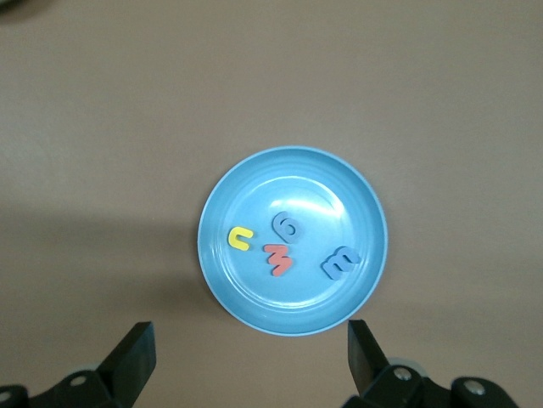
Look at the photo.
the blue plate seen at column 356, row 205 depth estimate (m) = 0.36
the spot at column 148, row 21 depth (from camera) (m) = 0.35
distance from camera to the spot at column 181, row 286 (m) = 0.36
